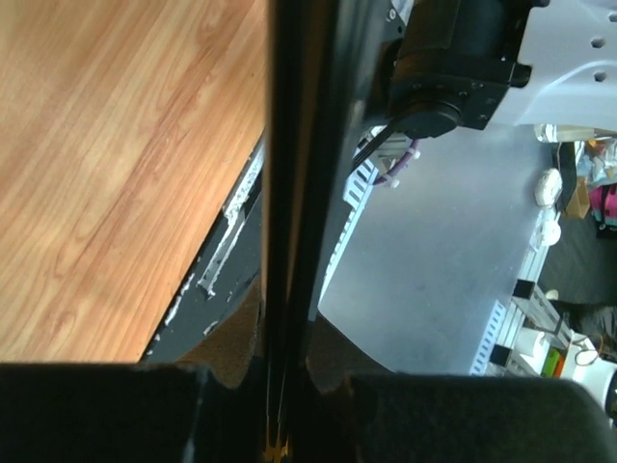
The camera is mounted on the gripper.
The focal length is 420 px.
What depth would a depth sensor at the camera report for the spot at pixel x=201, y=61 in inches? Round it. Close to 11 inches.
For this photo, is the spot at pixel x=194, y=109 or the spot at pixel x=7, y=141 closer to the camera? Going with the spot at pixel x=7, y=141.
What's the depth to the spot at pixel x=179, y=231 in inches? Round it. Maybe 11 inches.
For this photo, is the spot at pixel x=223, y=259 or the spot at pixel x=411, y=338 closer to the camera? It looks like the spot at pixel x=223, y=259 is nearer.
depth of the spot at pixel x=609, y=213
In inches, please. Round it. Close to 136 inches.
How far is the spot at pixel x=194, y=109 to the spot at pixel x=223, y=259 in inches? Round it. Best guess: 4 inches.
Between the spot at pixel x=411, y=338 and the spot at pixel x=179, y=231, what's the distance in inches? Round it. About 13 inches.
Roughly how far is the spot at pixel x=201, y=61 from the spot at pixel x=609, y=213 in the actual scene in inches? Round it. It comes to 158 inches.
